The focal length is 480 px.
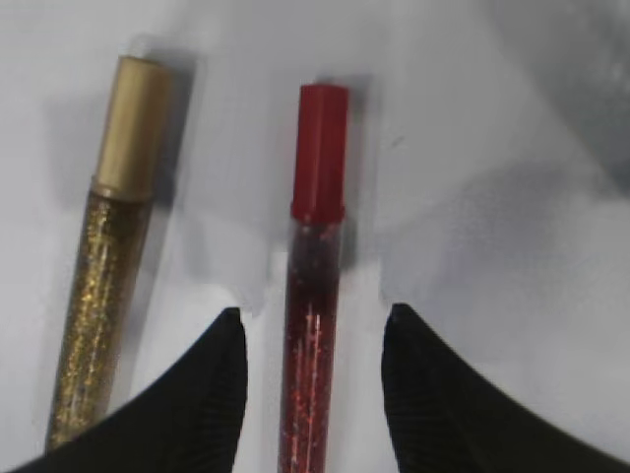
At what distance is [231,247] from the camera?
0.130 metres

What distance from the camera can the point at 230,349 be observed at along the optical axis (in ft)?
0.325

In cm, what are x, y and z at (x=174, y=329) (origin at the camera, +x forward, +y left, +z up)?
(13.8, 4.0, -3.2)

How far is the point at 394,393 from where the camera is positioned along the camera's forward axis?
0.108 m

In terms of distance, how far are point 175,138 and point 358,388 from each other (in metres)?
0.088

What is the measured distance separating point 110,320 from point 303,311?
0.051 meters

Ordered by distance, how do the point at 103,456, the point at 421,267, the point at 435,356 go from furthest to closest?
the point at 421,267
the point at 435,356
the point at 103,456

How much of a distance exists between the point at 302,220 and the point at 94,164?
0.181ft

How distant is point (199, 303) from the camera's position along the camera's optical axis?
0.443ft

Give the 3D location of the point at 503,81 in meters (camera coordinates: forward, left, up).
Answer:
(0.119, -0.045, 0.033)

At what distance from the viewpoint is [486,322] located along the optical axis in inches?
5.40

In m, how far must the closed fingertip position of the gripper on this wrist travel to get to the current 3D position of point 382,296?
0.024

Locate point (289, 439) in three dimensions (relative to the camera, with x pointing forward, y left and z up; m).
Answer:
(0.135, 0.008, -0.062)

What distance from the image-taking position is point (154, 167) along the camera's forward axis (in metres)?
0.119

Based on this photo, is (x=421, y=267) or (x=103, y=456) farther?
(x=421, y=267)

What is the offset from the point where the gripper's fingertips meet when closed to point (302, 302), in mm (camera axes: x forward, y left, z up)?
(2, 3, 4)

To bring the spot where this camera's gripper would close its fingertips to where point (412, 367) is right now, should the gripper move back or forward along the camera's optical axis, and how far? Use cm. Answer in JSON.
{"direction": "back", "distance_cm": 3.0}

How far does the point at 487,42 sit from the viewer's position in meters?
0.116

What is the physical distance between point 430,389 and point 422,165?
0.061 m

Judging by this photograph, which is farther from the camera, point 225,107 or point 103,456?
point 225,107

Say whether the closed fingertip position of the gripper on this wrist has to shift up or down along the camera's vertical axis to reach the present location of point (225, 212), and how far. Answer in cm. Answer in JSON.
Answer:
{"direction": "up", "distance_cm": 2.7}

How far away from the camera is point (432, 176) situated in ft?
0.410

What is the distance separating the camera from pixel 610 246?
13.1 centimetres

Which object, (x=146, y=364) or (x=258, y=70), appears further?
(x=146, y=364)

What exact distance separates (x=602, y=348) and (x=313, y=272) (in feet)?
0.289

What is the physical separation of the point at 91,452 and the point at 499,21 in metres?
0.118

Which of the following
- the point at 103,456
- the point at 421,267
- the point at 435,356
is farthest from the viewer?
the point at 421,267
